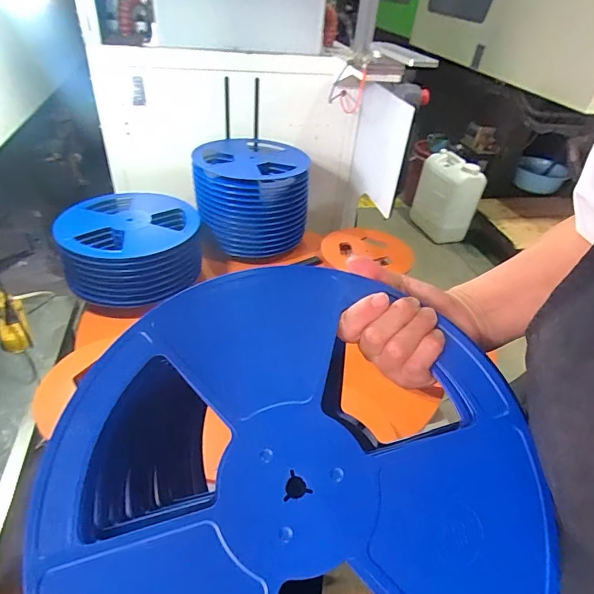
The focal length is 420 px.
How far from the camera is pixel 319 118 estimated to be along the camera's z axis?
1.201 meters

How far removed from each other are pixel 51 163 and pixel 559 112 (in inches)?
94.21

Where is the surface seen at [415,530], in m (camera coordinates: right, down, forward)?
(0.074, 0.145, 0.261)

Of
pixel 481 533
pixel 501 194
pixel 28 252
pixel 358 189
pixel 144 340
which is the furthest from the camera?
pixel 501 194

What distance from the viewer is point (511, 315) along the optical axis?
34.0 cm

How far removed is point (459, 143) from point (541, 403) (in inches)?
100.99

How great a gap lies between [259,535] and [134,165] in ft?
4.269

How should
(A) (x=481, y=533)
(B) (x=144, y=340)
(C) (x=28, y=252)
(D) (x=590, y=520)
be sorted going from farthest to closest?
(C) (x=28, y=252) > (B) (x=144, y=340) > (A) (x=481, y=533) > (D) (x=590, y=520)

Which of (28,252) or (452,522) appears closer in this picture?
(452,522)

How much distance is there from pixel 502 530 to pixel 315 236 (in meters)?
1.016

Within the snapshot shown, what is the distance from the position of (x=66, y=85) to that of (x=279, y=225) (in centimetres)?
75.1

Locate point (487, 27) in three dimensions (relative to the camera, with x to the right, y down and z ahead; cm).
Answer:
(104.2, -147.5, 229.3)

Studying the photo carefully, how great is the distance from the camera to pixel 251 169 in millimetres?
1043

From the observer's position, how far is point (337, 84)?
118.7cm

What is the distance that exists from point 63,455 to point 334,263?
1054mm

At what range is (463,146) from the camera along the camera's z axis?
247.1 centimetres

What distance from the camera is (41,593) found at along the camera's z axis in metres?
0.240

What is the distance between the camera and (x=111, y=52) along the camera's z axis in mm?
1022

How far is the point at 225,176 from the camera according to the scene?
98.6 centimetres

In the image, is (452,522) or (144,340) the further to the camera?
(144,340)

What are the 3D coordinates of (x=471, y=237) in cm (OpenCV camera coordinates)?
(94.9, -32.5, 228.3)

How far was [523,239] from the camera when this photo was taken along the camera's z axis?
203.3cm
